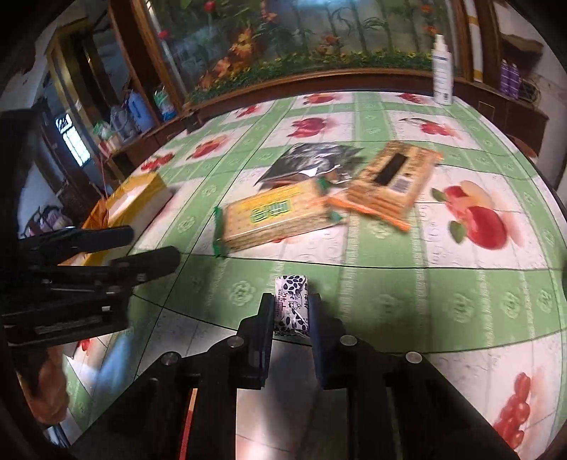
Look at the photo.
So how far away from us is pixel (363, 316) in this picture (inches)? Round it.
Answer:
5 in
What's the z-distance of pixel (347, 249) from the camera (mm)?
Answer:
157 mm
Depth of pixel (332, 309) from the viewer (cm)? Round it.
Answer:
13 cm
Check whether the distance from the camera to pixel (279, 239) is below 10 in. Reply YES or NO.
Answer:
YES
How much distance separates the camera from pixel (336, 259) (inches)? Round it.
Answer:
6 in
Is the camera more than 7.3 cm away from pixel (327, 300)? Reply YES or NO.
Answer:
YES
